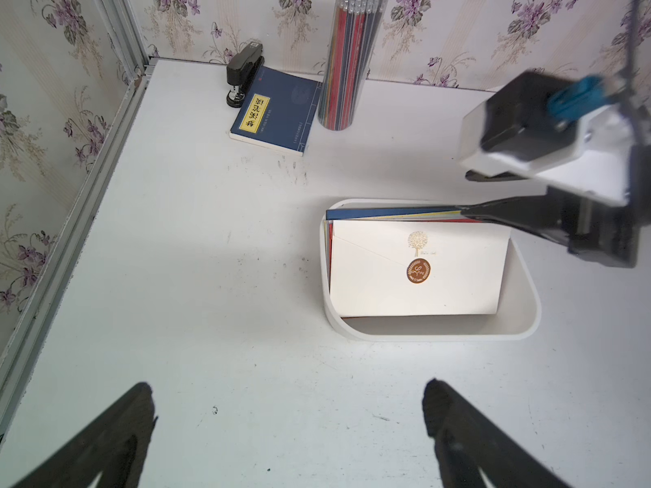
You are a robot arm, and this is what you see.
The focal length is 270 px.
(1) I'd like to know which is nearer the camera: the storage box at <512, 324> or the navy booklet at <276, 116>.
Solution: storage box
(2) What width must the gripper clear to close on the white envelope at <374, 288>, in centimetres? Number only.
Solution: 10.8
